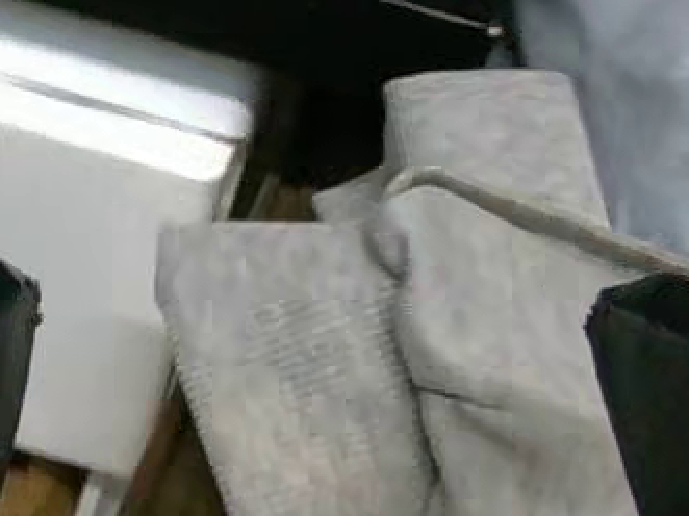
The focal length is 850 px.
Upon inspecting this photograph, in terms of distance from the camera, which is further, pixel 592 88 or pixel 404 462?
pixel 592 88

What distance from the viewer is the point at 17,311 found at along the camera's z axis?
0.291 feet

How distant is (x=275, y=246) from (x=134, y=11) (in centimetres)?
10.6

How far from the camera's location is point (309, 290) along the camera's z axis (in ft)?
0.556

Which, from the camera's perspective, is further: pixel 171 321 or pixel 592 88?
pixel 592 88

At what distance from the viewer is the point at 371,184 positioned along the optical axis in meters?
0.216

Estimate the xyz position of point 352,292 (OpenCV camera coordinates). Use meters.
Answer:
(0.001, 0.007, 0.168)

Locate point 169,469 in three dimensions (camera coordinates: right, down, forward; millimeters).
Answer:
(-35, 43, 167)

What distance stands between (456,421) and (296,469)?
0.100 ft

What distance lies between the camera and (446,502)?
15.4cm

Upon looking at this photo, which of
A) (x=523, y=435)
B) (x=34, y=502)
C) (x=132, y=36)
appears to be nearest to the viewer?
(x=523, y=435)

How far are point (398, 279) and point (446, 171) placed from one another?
0.032m

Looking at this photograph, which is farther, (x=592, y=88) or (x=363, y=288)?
(x=592, y=88)

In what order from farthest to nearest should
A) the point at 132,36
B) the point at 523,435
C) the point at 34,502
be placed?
1. the point at 34,502
2. the point at 132,36
3. the point at 523,435

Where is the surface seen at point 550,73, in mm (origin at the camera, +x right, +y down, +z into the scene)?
(50, -45, 215)

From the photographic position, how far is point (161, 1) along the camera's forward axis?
0.237m

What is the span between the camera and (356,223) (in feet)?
0.578

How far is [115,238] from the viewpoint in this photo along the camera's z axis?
10.50 inches

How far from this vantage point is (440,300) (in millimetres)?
161

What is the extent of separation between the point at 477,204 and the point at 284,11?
0.304ft

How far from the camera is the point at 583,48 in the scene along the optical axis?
28.5 cm

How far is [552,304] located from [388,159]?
68mm

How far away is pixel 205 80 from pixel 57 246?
74mm
